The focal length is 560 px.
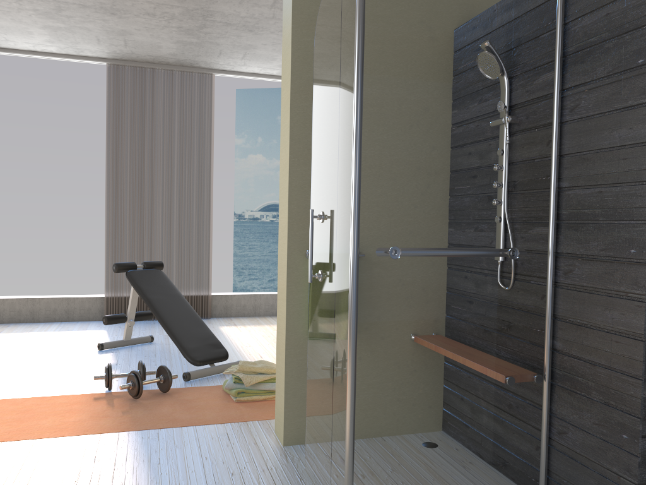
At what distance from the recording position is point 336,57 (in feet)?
6.95

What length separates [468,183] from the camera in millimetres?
2056

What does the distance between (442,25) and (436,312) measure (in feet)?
3.38

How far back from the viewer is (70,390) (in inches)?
141

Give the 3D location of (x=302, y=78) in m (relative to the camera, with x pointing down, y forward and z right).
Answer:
(-0.80, 2.72, -0.10)

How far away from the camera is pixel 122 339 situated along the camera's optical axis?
513cm

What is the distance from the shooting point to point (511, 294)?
2.13 metres

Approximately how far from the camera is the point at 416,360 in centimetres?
202

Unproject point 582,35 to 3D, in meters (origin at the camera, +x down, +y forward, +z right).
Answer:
(-0.76, 2.07, 0.96)

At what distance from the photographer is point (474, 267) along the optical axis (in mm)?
2076

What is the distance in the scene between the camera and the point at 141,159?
19.7ft

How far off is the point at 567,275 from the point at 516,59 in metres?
0.84

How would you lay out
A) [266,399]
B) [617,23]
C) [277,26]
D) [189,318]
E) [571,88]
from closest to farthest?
1. [617,23]
2. [571,88]
3. [266,399]
4. [189,318]
5. [277,26]

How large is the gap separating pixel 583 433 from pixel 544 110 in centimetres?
121

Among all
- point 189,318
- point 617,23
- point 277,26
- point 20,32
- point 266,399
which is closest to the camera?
point 617,23

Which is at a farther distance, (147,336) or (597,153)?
(147,336)

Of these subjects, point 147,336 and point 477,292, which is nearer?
point 477,292

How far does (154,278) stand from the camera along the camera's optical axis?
4.60 meters

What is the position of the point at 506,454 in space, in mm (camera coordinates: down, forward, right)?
(814, 2153, 708)

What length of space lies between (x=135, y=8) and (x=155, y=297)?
7.49 ft

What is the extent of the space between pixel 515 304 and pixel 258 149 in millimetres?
35545

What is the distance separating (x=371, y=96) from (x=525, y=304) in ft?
3.23

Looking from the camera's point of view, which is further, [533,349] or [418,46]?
[533,349]
